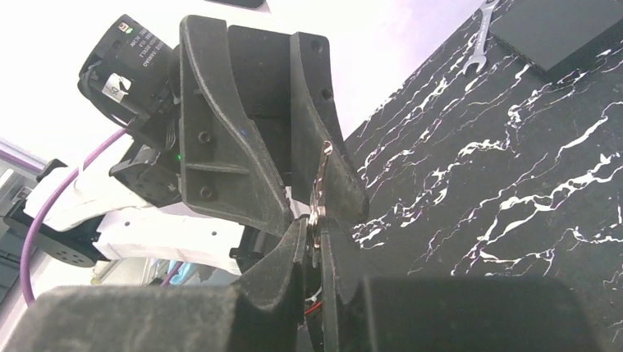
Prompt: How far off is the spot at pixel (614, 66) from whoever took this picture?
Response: Somewhere near 38.3 centimeters.

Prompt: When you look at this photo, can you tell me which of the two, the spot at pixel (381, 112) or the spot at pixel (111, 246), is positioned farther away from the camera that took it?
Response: Farther: the spot at pixel (381, 112)

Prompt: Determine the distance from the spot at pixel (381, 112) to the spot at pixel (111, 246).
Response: approx 49.0 centimeters

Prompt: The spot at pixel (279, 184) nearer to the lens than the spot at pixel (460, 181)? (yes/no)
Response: Yes.

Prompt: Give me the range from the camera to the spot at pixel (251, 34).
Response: I'd say 20.1 centimeters.

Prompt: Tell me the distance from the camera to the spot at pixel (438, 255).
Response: 41.1 centimeters or so.

